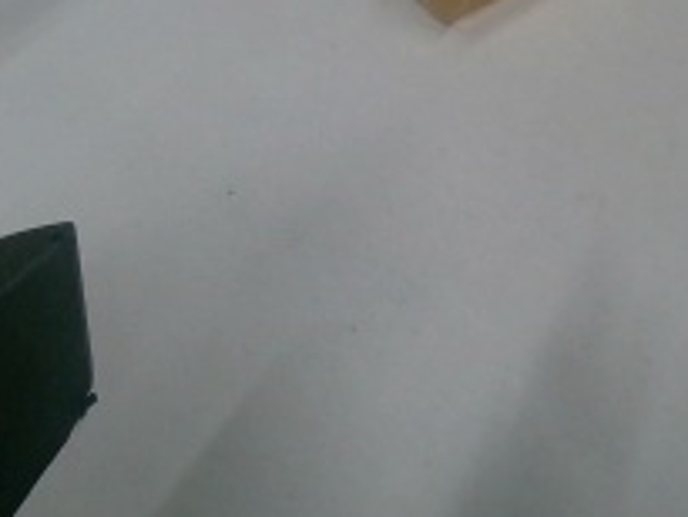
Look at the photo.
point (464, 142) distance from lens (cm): 16.4
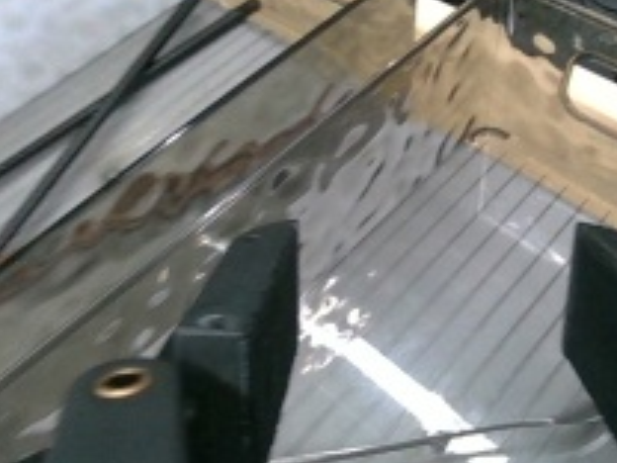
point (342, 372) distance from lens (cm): 22.8
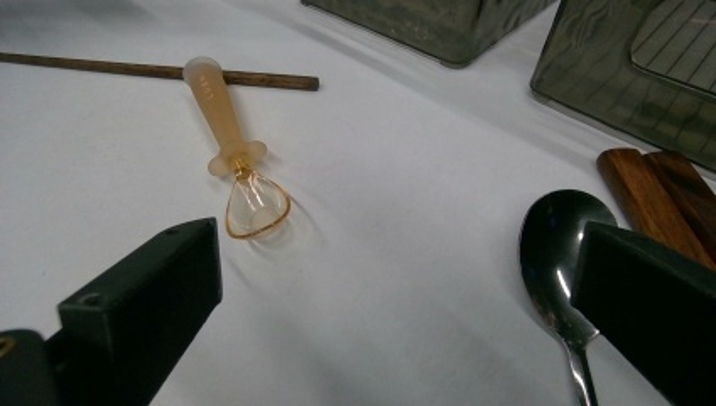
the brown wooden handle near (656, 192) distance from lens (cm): 14.1
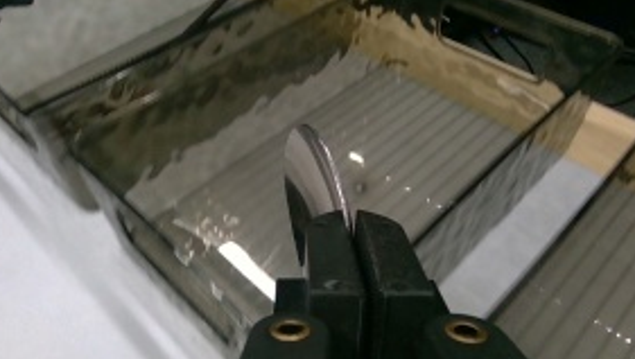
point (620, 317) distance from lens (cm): 24.3
